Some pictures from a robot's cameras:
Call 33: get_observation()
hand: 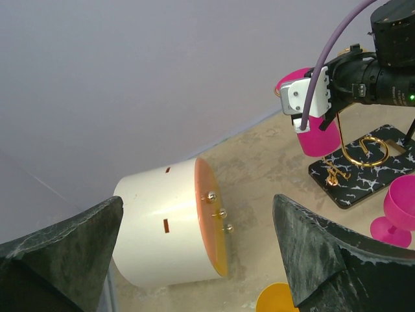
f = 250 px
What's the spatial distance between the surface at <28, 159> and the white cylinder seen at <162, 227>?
That's roughly 433 mm.
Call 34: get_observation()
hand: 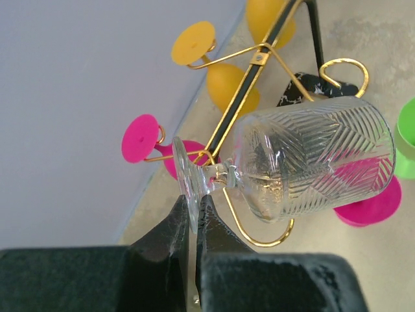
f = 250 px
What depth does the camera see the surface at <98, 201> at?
Estimated at 617 mm.
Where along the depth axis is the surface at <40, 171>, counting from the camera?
Looks like 488 mm.
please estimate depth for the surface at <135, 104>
Maybe 595 mm.
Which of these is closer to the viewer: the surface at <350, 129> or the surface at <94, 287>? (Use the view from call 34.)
It looks like the surface at <94, 287> is nearer.
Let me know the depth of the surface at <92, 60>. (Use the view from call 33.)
Estimated at 534 mm.
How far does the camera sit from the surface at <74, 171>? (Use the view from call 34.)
543 mm from the camera.
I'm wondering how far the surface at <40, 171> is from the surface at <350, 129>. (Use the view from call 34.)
Approximately 543 mm.
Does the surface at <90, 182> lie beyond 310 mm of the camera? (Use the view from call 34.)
Yes
